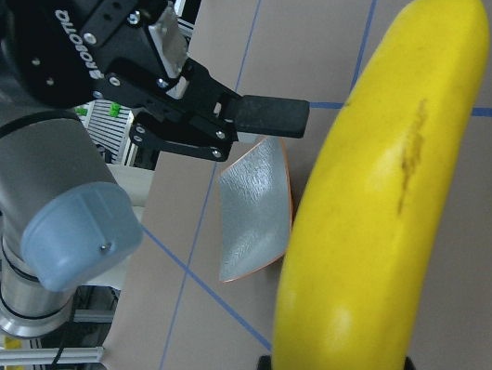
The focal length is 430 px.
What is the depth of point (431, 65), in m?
0.137
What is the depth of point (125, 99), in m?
0.243
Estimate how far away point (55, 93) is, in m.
0.232
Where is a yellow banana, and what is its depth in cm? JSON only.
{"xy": [372, 204], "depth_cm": 12.0}
